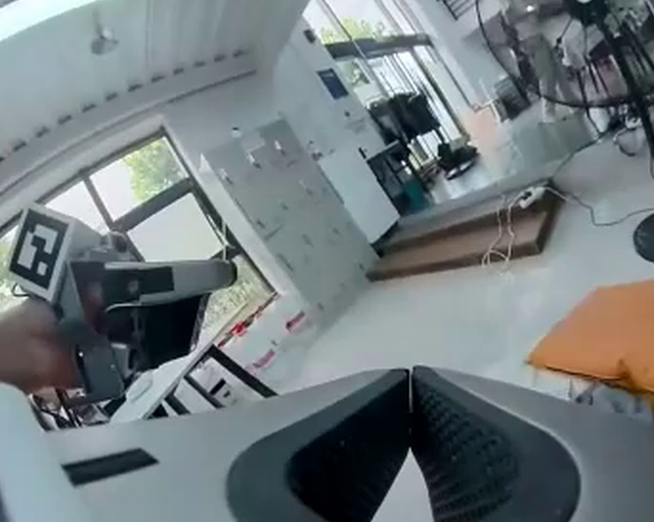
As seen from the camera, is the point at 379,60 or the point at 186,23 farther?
the point at 379,60

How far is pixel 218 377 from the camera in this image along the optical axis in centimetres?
252.0

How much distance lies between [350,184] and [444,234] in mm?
1220

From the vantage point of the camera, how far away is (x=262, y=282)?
3.34 m

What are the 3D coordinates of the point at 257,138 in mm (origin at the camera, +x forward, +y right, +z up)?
(2679, -704, 1138)

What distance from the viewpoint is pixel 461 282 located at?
5.824 ft

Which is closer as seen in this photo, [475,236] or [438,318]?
[438,318]

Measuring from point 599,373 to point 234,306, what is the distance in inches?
122.91

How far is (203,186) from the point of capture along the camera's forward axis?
3007 mm

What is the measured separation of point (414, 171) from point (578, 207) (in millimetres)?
2507

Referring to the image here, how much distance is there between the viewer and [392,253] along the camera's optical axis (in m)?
2.95

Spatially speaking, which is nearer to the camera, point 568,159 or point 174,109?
point 568,159

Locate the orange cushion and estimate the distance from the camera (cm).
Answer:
(651, 322), 37.3 cm

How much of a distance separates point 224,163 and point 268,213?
589mm

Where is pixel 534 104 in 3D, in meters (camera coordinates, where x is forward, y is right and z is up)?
(4.625, 4.365, 3.458)

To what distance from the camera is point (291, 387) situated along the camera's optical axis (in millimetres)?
2234

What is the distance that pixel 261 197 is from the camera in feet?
8.68

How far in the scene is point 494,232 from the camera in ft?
5.74
